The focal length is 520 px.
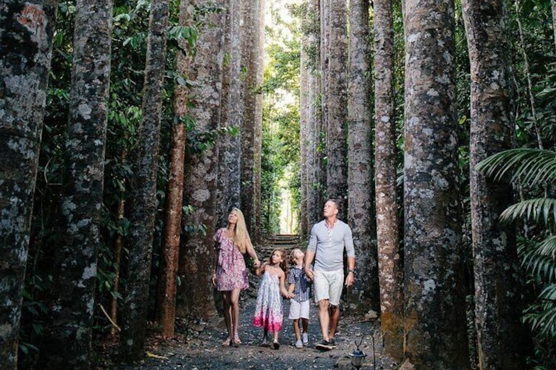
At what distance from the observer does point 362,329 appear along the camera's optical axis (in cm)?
939

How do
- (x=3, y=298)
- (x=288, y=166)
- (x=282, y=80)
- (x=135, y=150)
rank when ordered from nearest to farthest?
(x=3, y=298)
(x=135, y=150)
(x=282, y=80)
(x=288, y=166)

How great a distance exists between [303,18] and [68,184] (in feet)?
67.1

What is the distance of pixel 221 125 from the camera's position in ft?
40.0

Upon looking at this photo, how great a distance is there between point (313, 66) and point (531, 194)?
16619 millimetres

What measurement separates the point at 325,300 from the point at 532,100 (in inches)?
159

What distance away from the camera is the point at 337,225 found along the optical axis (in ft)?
26.7

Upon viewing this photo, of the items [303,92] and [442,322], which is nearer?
[442,322]

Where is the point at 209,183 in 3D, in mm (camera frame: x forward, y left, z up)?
(9682, 1265, 33)

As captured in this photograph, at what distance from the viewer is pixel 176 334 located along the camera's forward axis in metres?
8.15

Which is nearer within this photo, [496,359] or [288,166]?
[496,359]

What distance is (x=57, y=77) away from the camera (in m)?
5.98

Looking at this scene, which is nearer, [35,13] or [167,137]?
[35,13]

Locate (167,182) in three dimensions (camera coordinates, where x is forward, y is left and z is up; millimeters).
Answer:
(8063, 1707, 38)

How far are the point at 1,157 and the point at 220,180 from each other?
35.5 feet

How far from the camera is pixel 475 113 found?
477 cm

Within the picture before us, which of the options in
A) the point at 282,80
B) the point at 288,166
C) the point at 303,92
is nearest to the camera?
the point at 282,80

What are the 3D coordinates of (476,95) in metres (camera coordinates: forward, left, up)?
(4.76, -1.83, 0.82)

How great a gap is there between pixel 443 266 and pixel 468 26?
2330 millimetres

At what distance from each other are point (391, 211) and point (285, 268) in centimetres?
218

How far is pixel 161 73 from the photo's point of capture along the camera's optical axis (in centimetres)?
629

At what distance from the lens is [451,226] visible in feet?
17.5

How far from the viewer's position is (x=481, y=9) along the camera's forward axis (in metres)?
4.77
